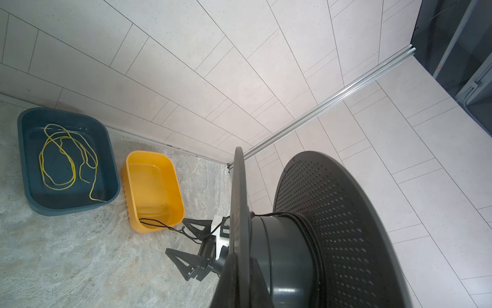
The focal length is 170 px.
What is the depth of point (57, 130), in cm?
44.9
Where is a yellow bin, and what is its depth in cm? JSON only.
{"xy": [151, 186], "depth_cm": 60.2}
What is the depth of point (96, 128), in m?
0.50
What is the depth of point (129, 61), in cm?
45.0
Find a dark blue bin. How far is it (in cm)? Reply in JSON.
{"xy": [50, 202], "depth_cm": 39.0}
